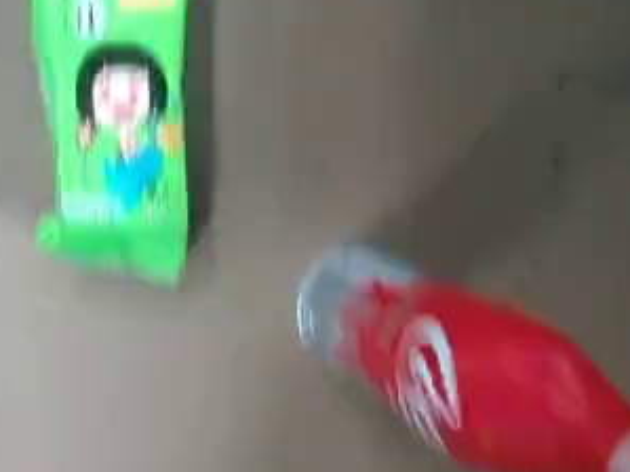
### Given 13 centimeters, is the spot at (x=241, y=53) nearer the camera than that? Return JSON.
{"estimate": false}

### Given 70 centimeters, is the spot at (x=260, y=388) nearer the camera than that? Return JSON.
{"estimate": true}

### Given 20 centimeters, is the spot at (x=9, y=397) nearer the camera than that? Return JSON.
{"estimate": false}

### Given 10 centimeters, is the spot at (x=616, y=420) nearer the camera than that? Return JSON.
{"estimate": false}

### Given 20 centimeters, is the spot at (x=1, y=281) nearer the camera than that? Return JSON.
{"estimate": false}

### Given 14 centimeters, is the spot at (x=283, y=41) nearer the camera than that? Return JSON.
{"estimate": false}

